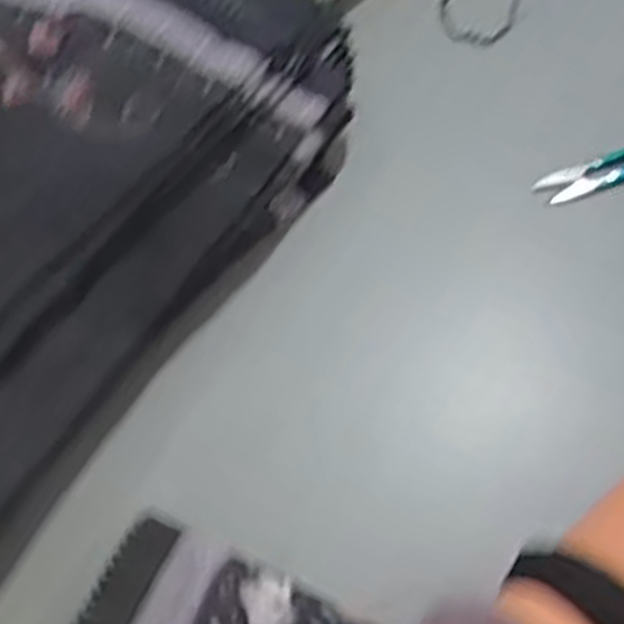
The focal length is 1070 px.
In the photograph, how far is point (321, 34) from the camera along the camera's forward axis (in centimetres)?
74.8

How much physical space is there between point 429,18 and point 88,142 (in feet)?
0.917

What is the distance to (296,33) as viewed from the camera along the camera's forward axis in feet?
2.417

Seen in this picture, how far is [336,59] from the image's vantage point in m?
0.751

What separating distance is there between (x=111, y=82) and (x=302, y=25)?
143 mm

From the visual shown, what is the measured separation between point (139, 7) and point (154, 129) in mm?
90

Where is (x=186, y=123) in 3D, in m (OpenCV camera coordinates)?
(-0.079, -0.119, 0.684)

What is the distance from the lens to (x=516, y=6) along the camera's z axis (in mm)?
809

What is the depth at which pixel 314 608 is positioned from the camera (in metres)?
0.531

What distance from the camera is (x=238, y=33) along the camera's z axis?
0.722 m

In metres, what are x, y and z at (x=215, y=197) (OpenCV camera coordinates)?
(-0.060, -0.071, 0.669)

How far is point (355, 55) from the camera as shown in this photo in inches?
30.89

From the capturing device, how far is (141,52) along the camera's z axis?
0.703 meters

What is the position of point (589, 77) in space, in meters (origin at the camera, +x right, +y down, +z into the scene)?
(0.205, -0.173, 0.798)

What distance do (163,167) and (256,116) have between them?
71mm

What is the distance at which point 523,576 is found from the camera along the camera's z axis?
1.216 feet
